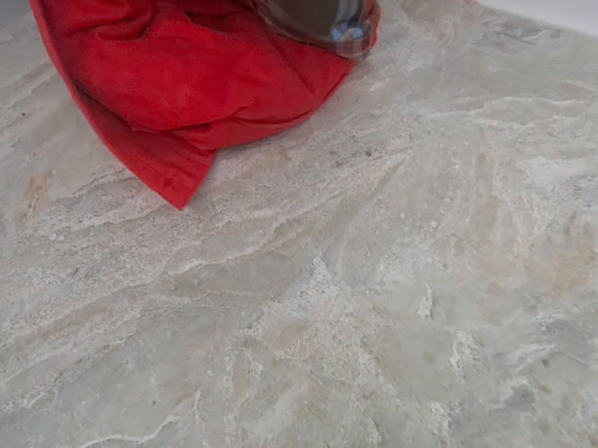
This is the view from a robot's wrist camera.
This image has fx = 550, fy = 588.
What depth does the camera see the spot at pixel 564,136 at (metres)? 0.449 metres
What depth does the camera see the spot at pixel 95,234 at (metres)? 0.417 metres
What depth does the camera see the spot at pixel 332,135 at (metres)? 0.466 metres
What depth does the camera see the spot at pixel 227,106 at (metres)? 0.428 metres
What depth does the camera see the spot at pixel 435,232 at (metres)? 0.397 metres
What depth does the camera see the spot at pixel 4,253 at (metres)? 0.412 metres
